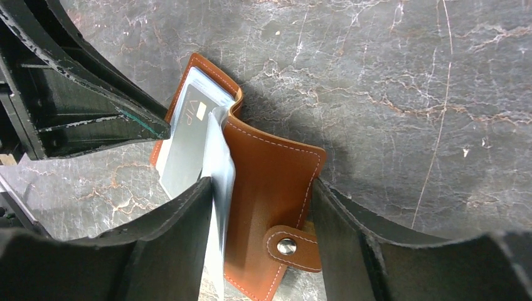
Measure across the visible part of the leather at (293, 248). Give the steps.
Actual size ≈ 1.9 cm
Endpoints: (288, 265), (300, 230)
Apparent size = √((300 − 288)² + (265 − 230)²) = 37 px
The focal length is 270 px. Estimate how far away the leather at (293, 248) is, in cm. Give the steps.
Depth = focal length × actual size / apparent size = 270 × 1.9 / 37 = 13.9 cm
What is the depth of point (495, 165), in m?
0.113
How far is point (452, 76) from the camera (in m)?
0.121
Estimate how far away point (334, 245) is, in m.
0.099
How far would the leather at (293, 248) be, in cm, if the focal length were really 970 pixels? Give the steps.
Depth = focal length × actual size / apparent size = 970 × 1.9 / 37 = 49.8 cm
